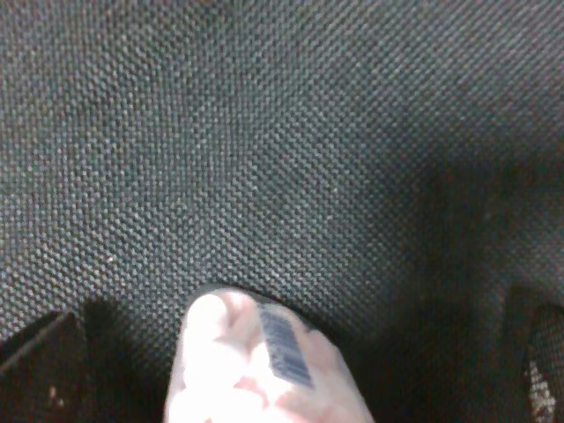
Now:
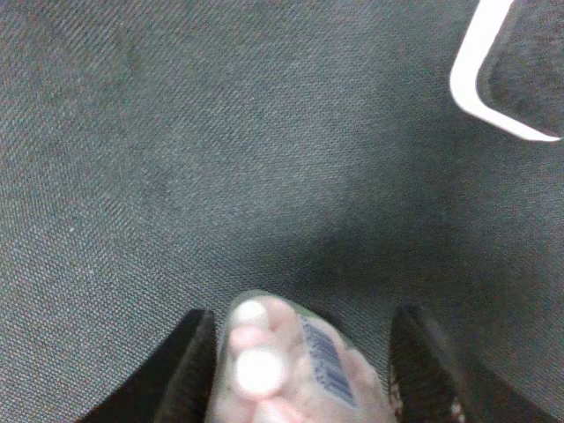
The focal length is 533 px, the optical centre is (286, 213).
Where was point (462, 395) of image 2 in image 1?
on the gripper
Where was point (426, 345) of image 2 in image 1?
on the gripper
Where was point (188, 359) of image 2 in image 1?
on the gripper
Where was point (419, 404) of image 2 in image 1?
on the gripper
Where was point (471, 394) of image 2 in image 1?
on the gripper
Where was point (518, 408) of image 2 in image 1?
on the gripper
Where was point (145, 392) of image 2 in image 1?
on the gripper
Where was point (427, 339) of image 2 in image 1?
on the gripper
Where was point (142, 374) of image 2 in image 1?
on the gripper
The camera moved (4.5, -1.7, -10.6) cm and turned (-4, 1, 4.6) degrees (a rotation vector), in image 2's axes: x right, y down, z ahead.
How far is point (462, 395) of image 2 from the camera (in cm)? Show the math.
Same point in image 1: it moves with the camera, so can't triangulate
Estimated depth ≈ 8.4 cm
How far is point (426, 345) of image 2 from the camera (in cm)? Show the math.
Same point in image 1: it moves with the camera, so can't triangulate
Estimated depth ≈ 10.0 cm
